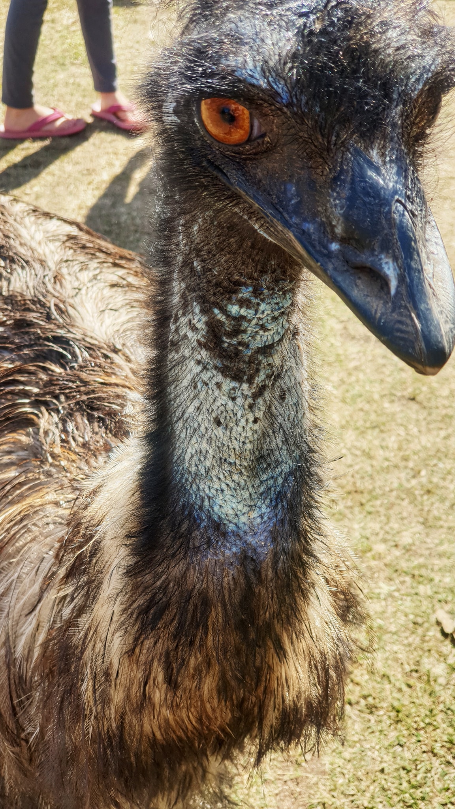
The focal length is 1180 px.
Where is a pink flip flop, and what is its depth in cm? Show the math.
Pixel: (119, 121)
Opposite edges: (91, 108), (145, 127)
Size in pixels = √((145 - 91)² + (127 - 108)²) = 57 px
Physical size ≈ 18.0 cm
Depth = focal length × physical size / size in pixels = 1180 × 18.0 / 57 = 372.6 cm
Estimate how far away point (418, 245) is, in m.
1.256
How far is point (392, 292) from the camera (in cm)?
123.5
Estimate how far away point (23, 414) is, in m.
1.990
